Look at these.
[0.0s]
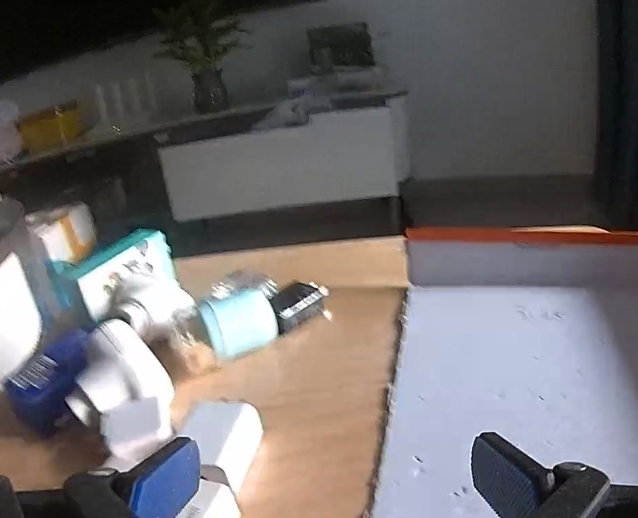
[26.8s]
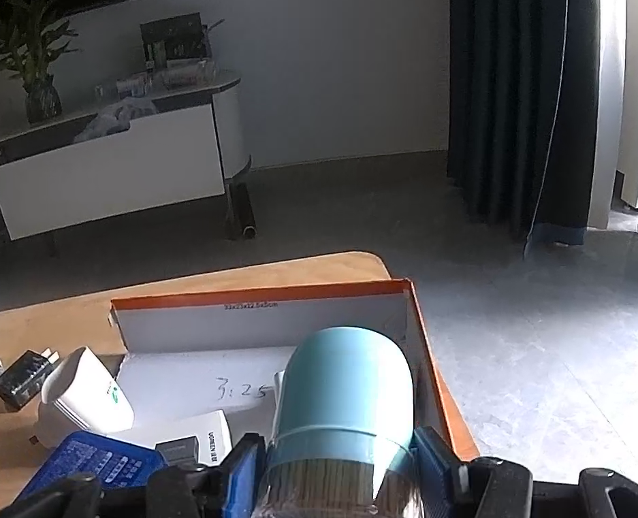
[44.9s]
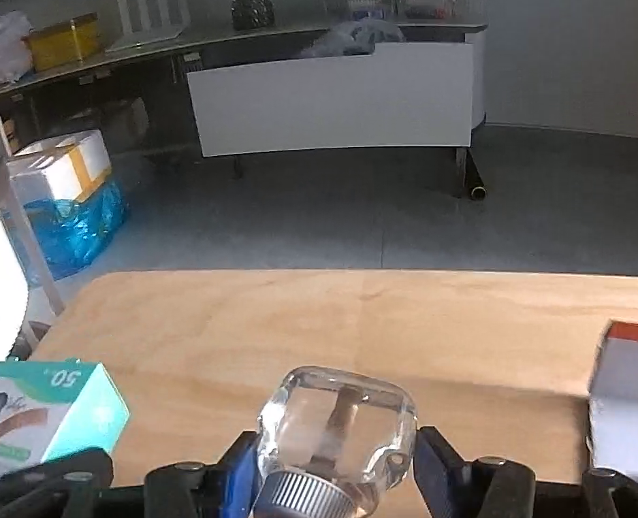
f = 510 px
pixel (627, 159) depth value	1.4 m
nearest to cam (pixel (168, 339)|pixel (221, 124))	pixel (168, 339)
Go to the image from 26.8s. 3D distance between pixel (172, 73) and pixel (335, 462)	1.4 m
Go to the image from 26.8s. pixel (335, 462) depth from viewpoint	0.1 m
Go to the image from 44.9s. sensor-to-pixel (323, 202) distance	1.3 m
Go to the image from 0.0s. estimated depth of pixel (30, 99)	1.6 m
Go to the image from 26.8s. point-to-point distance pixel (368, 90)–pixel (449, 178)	0.4 m
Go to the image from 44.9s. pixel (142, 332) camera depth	0.3 m
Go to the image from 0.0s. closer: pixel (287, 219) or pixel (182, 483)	pixel (182, 483)
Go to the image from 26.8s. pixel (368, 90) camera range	1.6 m
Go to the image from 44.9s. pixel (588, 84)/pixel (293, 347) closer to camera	pixel (293, 347)
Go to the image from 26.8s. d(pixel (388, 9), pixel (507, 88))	0.5 m
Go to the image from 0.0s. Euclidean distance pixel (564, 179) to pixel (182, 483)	1.8 m
